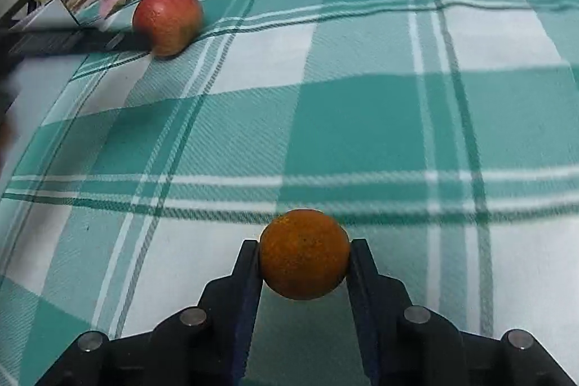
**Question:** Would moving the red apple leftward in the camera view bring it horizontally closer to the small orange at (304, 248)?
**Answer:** no

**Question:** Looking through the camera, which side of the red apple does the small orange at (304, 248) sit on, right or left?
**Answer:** right

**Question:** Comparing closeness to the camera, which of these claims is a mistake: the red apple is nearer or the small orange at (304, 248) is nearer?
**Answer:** the red apple is nearer

